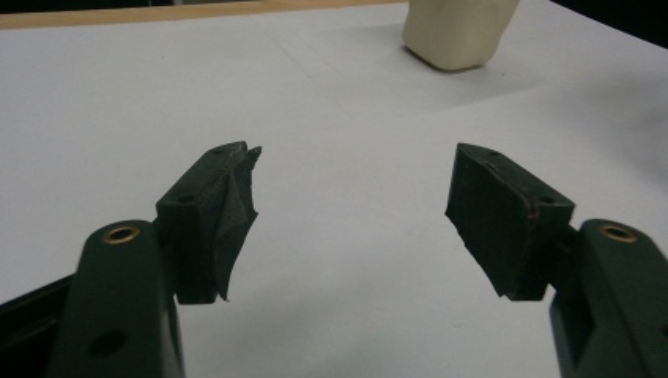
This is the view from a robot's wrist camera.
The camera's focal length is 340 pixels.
Input: How far does the camera sit from pixel (x=426, y=361)? Use centimeters. Reply in plain English.
Output: I'd estimate 14.4 cm.
Input: Give me the depth of pixel (x=632, y=148). Use centimeters. Reply in plain English.
Output: Close to 28.6 cm.
Input: Between pixel (x=549, y=145) and pixel (x=352, y=172), what's closest to the camera? Reply in plain English.
Output: Pixel (x=352, y=172) is closer.
Input: Estimate how far from the lens pixel (x=533, y=66) is. Use centimeters. Reply in plain English.
Output: The camera is 38.1 cm from pixel (x=533, y=66).
Input: Pixel (x=46, y=174) is how far from the camera? Use centimeters. Reply in plain English.
Output: The camera is 19.1 cm from pixel (x=46, y=174).
